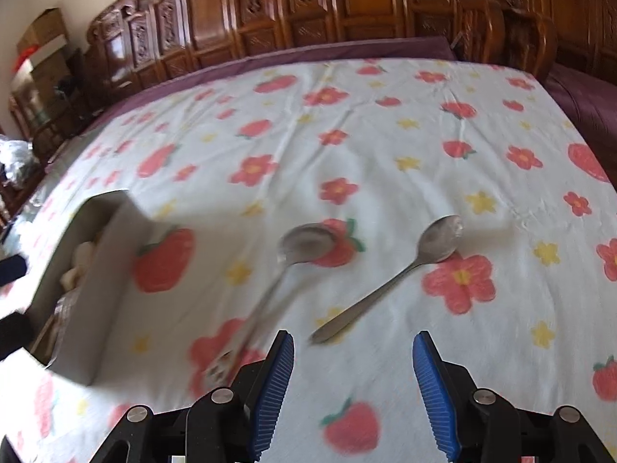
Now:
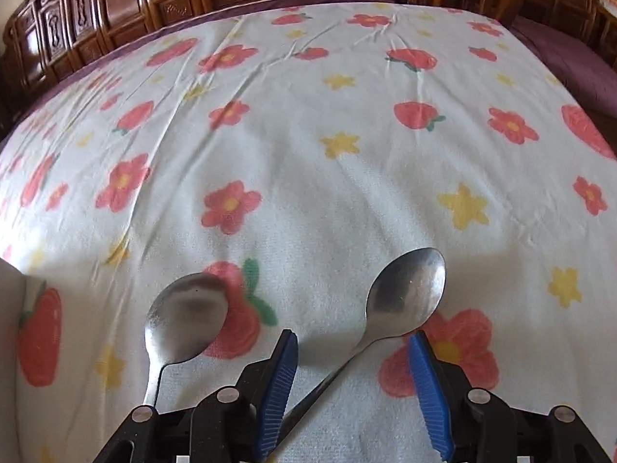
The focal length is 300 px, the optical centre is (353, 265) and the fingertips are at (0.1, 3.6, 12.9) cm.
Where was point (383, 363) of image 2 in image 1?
[425, 276]
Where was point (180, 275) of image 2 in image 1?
[303, 223]
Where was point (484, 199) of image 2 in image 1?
[494, 200]
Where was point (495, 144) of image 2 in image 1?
[508, 169]
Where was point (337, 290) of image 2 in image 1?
[402, 237]
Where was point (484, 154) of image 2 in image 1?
[499, 175]
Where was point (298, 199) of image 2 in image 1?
[381, 190]
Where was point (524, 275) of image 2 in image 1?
[516, 242]
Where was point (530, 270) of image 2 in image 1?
[521, 240]
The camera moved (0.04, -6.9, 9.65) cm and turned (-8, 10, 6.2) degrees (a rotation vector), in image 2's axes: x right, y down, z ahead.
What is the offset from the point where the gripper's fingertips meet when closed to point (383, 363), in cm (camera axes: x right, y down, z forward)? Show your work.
In image 1: (425, 276)
Lens distortion: small
Corrected for the turn = (425, 276) rotated by (8, -10, -6.2) degrees = (370, 229)
Disparity in y = 229 - 363 = -134 px
Pixels from centre = 229 - 265 = -36 px
Depth = (focal length * move down - pixels from centre * move ahead) / disparity = (300 * (-6.9) - (-36) * 9.65) / (-134) = (-2070 - (-347.4)) / (-134) = -1722.6 / (-134) = 12.9 cm
Right of the camera ≈ 1.4 cm
Down from the camera ≈ 4.3 cm
Offset = (right, down, depth) - fingertips = (1.4, 4.3, 12.9) - (0.1, 3.6, 12.9) = (1.3, 0.7, 0.0) cm
Would the fingertips close on that exact spot? yes
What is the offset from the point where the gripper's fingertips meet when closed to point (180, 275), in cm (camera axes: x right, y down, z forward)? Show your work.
In image 1: (303, 223)
Lens distortion: large, but it has little effect on this depth
Corrected for the turn = (303, 223) rotated by (8, -10, -6.2) degrees = (238, 185)
Disparity in y = 185 - 275 = -90 px
Pixels from centre = 185 - 265 = -80 px
Depth = (focal length * move down - pixels from centre * move ahead) / disparity = (300 * (-6.9) - (-80) * 9.65) / (-90) = (-2070 - (-772)) / (-90) = -1298 / (-90) = 14.4 cm
Right of the camera ≈ -9.4 cm
Down from the camera ≈ 0.5 cm
Offset = (right, down, depth) - fingertips = (-9.4, 0.5, 14.4) - (0.1, 3.6, 12.9) = (-9.5, -3.1, 1.5) cm
Would the fingertips close on that exact spot? no
